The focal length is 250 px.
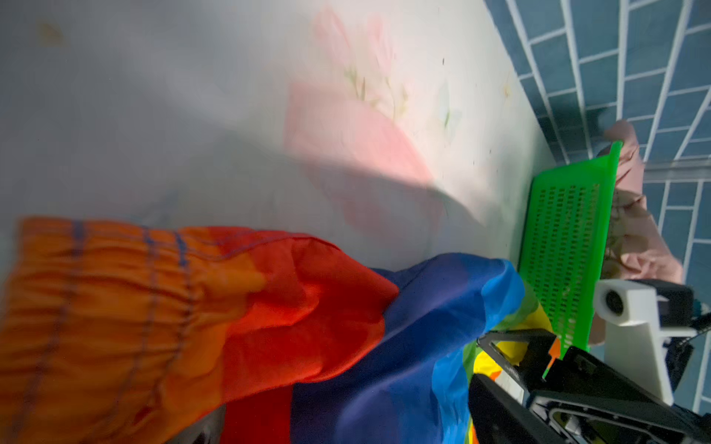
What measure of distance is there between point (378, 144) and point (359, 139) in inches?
0.67

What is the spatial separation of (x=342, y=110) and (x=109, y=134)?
0.10 metres

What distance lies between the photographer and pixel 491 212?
1.053ft

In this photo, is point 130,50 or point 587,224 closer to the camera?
point 130,50

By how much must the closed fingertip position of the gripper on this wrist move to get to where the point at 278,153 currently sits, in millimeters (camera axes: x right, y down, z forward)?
(-31, -88, 22)

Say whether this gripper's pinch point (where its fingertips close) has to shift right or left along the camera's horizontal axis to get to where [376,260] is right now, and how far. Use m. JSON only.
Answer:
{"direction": "right", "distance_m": 0.021}

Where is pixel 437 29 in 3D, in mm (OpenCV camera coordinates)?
(69, -149, 188)

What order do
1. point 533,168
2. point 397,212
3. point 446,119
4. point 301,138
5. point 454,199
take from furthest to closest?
point 533,168 > point 454,199 > point 446,119 > point 397,212 > point 301,138

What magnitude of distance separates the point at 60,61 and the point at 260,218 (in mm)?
71

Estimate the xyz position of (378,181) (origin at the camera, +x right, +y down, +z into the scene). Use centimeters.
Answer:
(2.1, -3.6, 16.7)

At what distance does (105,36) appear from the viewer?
7.5cm

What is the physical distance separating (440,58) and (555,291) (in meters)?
0.36

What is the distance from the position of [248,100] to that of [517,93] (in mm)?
370

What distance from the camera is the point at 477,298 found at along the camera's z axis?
0.17 meters

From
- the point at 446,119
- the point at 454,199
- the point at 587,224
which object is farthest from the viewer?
the point at 587,224

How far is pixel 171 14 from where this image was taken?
8.4 centimetres

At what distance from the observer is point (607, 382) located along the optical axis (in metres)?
0.20

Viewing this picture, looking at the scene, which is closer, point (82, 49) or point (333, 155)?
point (82, 49)

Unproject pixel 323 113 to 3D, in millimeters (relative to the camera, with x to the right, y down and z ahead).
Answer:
(-12, -62, 130)

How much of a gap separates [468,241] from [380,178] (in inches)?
6.59

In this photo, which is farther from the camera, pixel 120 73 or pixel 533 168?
pixel 533 168

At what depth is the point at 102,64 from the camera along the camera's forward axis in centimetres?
7.5

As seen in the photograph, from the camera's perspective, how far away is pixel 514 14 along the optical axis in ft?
0.86

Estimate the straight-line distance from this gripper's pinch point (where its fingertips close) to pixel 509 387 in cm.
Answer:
40.8

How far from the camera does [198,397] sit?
0.08 m

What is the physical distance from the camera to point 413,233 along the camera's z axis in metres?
0.20

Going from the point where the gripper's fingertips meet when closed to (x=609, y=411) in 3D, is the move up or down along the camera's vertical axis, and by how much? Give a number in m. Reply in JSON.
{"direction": "down", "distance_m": 0.055}
